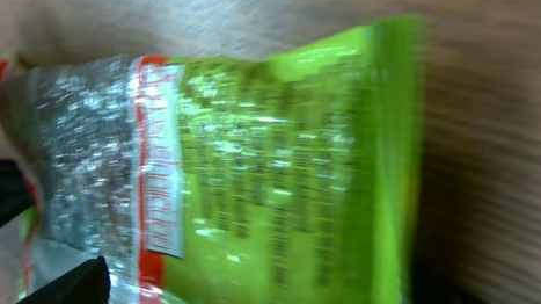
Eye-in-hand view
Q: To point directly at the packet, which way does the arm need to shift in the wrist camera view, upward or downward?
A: up
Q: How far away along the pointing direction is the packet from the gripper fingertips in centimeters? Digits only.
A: 0.6
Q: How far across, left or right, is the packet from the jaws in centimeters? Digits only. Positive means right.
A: -0.8
